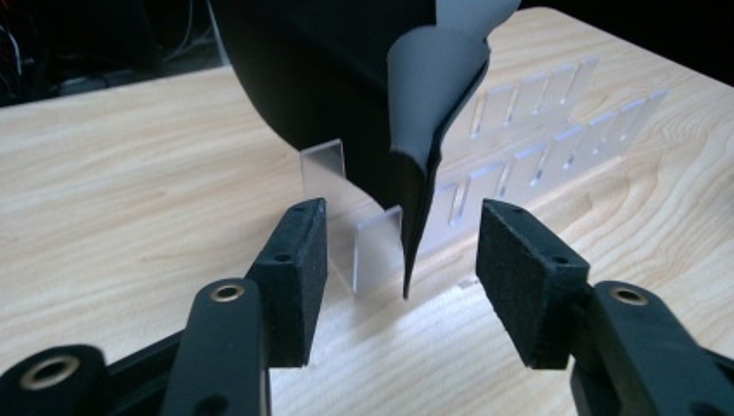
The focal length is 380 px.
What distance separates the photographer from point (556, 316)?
0.07 metres

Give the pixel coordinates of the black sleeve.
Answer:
[416,156]

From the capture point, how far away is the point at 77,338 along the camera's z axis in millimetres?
211
